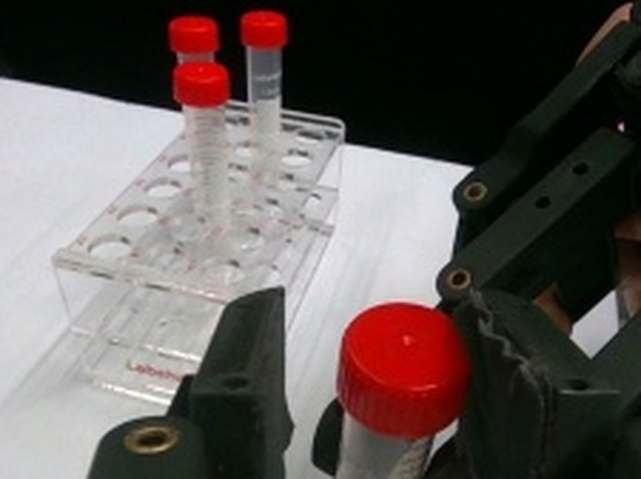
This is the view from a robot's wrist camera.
Query: the cap at pixel (405,363) how wide
Result: 0.8 in
Query: So how far away from us is the cap at pixel (405,363) in this picture?
Result: 3.8 in
